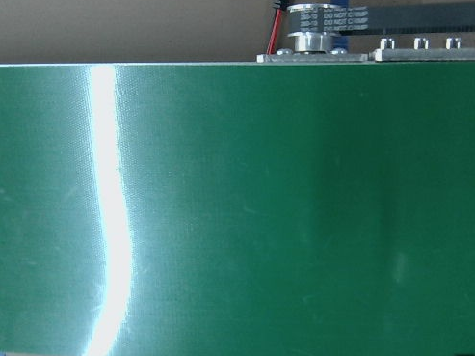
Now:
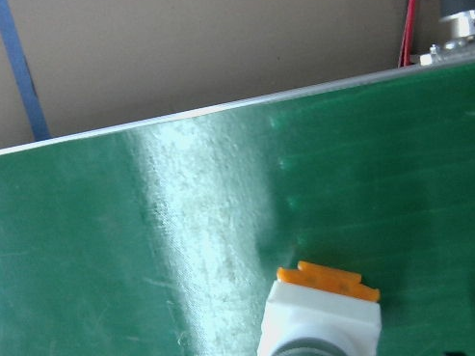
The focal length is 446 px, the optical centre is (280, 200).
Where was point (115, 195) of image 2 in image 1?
[2, 123]
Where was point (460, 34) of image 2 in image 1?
[299, 47]
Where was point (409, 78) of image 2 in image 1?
[247, 70]
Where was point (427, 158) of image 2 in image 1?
[254, 132]
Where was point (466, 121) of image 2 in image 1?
[284, 108]
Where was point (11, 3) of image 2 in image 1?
out of view
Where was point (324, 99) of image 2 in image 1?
[184, 74]
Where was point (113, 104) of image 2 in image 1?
[17, 52]
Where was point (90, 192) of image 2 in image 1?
out of view
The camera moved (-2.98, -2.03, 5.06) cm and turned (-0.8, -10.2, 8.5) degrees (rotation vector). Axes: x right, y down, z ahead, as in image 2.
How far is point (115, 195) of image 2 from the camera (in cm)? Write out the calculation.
Same point in image 1: (2, 123)
Lens distortion: small
Without the rotation = (2, 123) rotated by (0.8, 10.2, -8.5) degrees = (94, 156)
Shift in y = 156 − 195 = -39 px
Pixels from centre = 156 − 200 = -44 px
Depth = (focal length × move down − pixels from centre × move ahead) ÷ shift = (446 × (-2.03) − (-44) × 5.06) ÷ (-39) = (-905.38 − (-222.64)) ÷ (-39) = -682.74 ÷ (-39) = 17.5 cm
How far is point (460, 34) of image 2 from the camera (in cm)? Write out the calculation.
Same point in image 1: (299, 47)
Lens distortion: small
Without the rotation = (299, 47) rotated by (0.8, 10.2, -8.5) degrees = (356, 30)
Shift in x = 356 − 460 = -104 px
Pixels from centre = 356 − 280 = 76 px
Depth = (focal length × move right − pixels from centre × move ahead) ÷ shift = (446 × (-2.98) − 76 × 5.06) ÷ (-104) = (-1329.08 − 384.56) ÷ (-104) = -1713.64 ÷ (-104) = 16.5 cm
